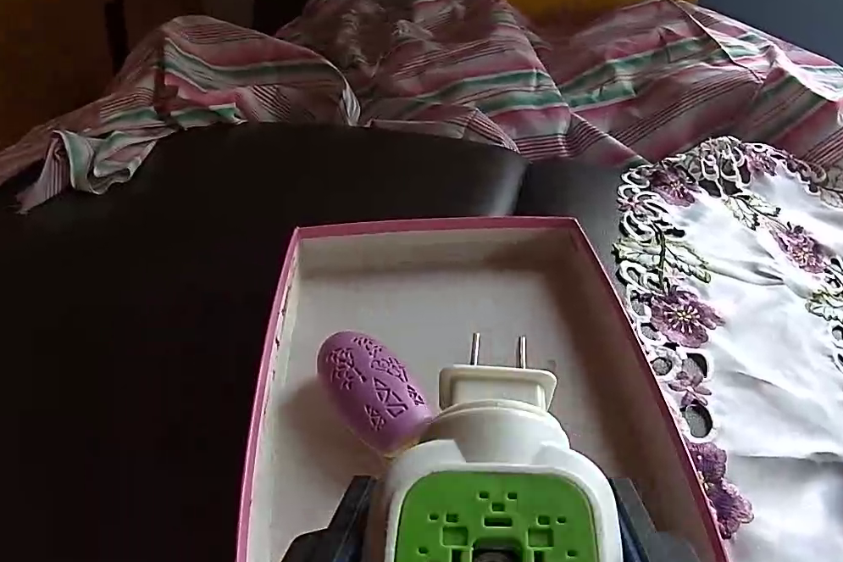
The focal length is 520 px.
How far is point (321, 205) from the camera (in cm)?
40.3
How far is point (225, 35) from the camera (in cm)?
57.1
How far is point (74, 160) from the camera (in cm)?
39.9
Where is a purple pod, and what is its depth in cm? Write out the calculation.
Position in the image: (373, 392)
Edges: (338, 410), (405, 367)
Apparent span = sqrt((405 - 338)^2 + (410 - 367)^2) = 80 px
Real span ≈ 3.8 cm
Depth = focal length * real span / apparent span = 520 * 3.8 / 80 = 24.7 cm
